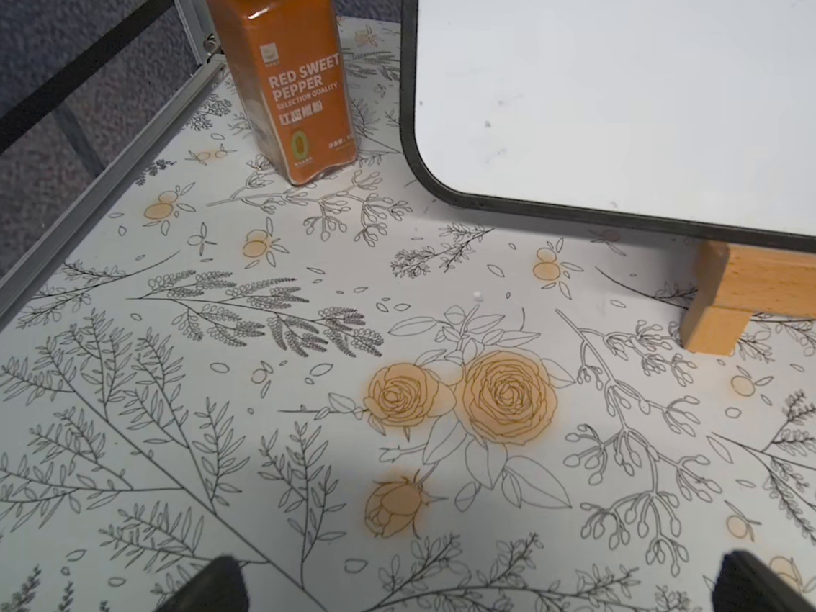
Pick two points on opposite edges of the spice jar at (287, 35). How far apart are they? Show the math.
Actual size: about 5.3 cm
Edges: (224, 55), (337, 20)
Size in the image = sqrt((337 - 224)^2 + (55 - 20)^2) = 118 px
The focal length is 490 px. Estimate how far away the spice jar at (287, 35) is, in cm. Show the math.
Depth = focal length * actual size / size in the image = 490 * 5.3 / 118 = 22.0 cm
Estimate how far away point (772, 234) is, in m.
0.177
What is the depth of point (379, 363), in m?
0.199
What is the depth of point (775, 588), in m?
0.081
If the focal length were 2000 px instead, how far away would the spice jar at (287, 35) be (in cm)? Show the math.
Depth = focal length * actual size / size in the image = 2000 * 5.3 / 118 = 89.8 cm
